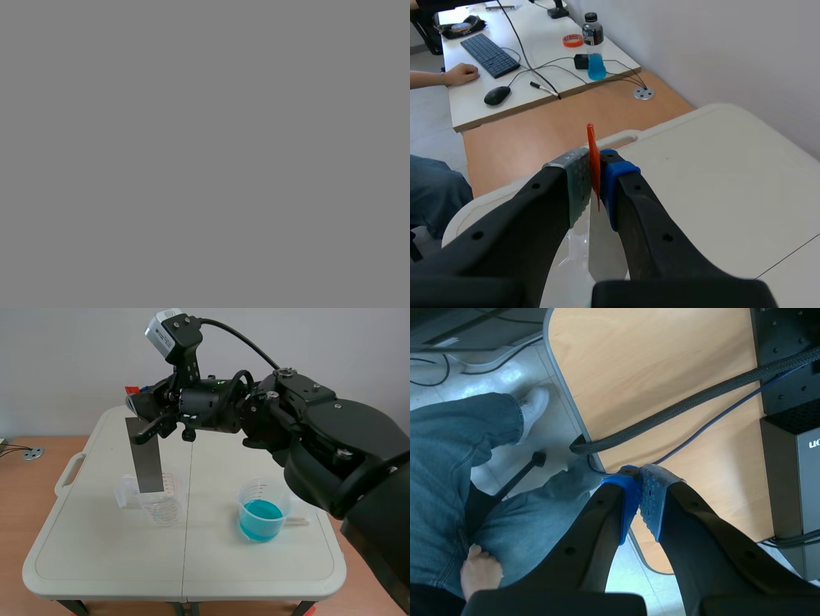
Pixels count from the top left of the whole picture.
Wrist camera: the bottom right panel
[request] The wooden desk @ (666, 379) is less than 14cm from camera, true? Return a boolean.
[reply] False
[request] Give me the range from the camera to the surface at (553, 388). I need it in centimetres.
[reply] 104.6
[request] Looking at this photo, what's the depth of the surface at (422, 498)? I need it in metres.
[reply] 0.585
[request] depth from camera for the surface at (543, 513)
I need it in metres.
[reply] 0.677
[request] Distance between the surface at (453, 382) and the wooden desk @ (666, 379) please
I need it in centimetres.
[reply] 102.8
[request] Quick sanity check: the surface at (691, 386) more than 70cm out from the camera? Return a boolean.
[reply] False
